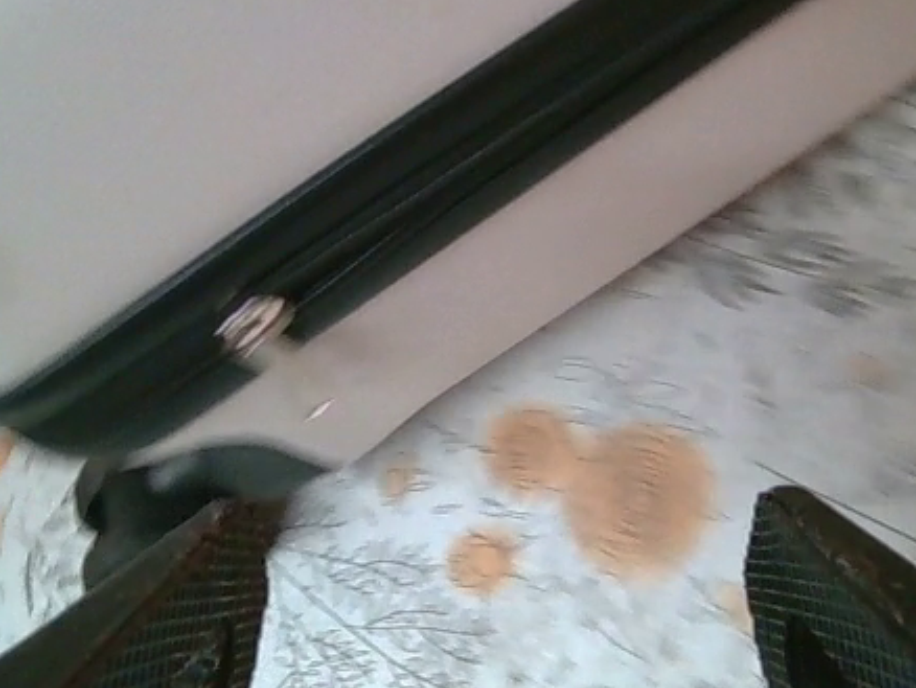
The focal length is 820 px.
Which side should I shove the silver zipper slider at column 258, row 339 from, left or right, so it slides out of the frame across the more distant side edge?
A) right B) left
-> B
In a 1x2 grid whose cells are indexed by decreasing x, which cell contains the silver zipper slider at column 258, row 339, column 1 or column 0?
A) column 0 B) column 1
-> B
